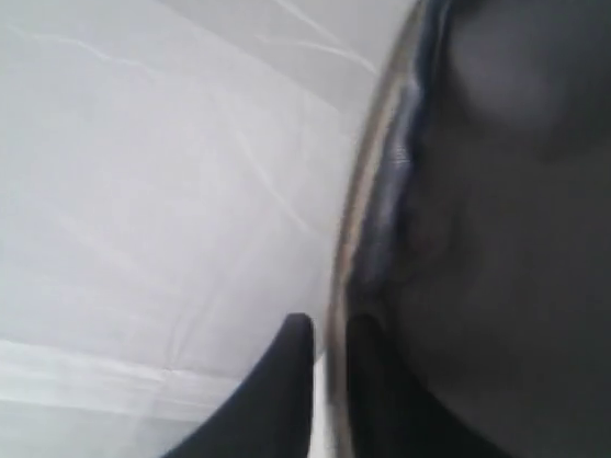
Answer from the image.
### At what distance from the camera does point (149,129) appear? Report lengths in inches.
15.0

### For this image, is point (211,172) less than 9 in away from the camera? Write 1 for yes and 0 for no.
0

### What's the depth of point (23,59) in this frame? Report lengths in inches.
13.1

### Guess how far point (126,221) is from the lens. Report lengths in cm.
40.8

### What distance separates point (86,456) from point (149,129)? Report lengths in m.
0.306

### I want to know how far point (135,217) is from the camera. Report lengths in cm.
40.8

